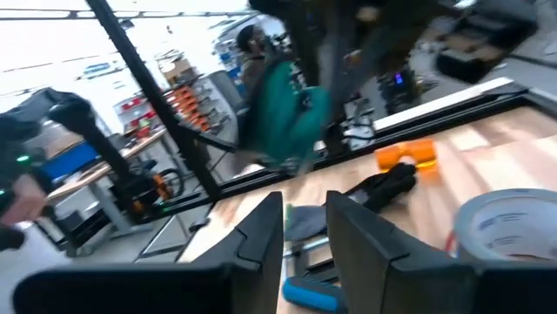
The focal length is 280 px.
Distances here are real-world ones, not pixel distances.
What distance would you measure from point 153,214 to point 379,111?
1977 mm

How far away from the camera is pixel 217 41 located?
4.907m

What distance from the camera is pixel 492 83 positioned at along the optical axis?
0.653 meters

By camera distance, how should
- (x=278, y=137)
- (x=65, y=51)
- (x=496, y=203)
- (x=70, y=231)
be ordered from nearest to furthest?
(x=278, y=137), (x=496, y=203), (x=70, y=231), (x=65, y=51)

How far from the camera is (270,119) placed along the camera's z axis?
0.132 metres

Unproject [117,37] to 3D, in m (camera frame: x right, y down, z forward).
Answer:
(-0.364, -0.271, 0.640)

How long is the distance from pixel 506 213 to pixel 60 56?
4946 millimetres

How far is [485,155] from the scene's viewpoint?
0.462 metres

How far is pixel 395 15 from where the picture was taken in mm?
163

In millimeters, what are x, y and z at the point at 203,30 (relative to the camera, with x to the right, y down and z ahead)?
(-1267, -2142, 4833)

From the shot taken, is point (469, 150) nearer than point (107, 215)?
Yes

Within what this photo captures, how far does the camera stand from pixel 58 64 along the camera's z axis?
380.1cm

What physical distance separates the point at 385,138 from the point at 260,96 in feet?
1.909

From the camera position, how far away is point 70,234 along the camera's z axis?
3266 millimetres

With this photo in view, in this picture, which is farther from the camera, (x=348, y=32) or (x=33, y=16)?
(x=33, y=16)

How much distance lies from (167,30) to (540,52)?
490.8 cm

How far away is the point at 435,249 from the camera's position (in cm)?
6.2

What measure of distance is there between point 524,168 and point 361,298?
1.533ft

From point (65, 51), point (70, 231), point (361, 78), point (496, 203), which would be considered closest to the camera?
point (361, 78)

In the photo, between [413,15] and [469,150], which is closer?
[413,15]

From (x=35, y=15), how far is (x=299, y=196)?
4680mm

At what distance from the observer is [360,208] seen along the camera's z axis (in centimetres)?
8.4

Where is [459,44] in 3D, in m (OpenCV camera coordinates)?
(0.118, -0.072, 0.181)
